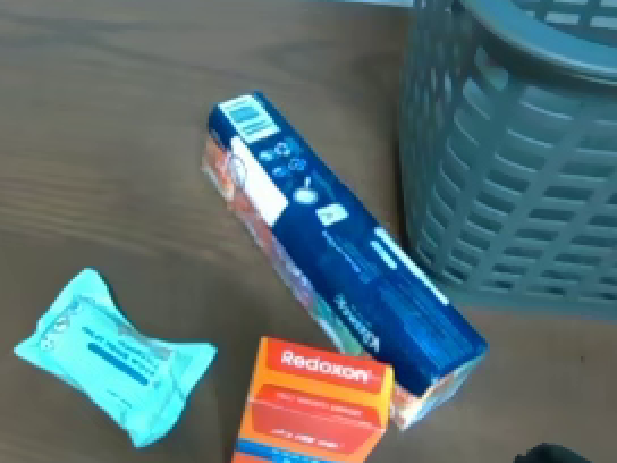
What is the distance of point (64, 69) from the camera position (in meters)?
0.683

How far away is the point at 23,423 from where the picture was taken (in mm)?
479

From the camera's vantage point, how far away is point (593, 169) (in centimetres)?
43.7

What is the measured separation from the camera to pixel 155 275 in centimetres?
56.4

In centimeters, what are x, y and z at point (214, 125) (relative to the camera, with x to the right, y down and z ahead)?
(-7.6, -8.3, 58.1)

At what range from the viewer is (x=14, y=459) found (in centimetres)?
46.4

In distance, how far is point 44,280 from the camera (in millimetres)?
546

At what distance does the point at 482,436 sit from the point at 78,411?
276 millimetres

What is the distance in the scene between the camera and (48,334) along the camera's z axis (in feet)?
1.607

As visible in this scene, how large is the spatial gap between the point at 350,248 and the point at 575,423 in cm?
19.6

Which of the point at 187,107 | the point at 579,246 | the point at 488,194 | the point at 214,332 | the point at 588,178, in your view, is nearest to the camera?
the point at 588,178

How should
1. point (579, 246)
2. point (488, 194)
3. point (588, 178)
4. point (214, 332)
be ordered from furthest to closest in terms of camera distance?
1. point (214, 332)
2. point (579, 246)
3. point (488, 194)
4. point (588, 178)

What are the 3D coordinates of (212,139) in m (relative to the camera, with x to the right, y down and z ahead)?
(-0.079, -0.074, 0.591)

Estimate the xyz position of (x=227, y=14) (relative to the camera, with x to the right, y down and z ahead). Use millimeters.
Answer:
(-85, -224, 759)

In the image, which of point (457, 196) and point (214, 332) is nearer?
point (457, 196)

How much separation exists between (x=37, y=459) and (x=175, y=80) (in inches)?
14.83

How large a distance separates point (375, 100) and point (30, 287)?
362 millimetres

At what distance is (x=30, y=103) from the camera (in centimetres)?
65.1

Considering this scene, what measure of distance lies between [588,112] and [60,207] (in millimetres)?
393

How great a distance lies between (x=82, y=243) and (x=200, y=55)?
247mm

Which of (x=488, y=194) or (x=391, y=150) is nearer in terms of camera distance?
(x=488, y=194)

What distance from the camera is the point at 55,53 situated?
694 millimetres

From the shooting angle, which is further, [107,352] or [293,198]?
[293,198]
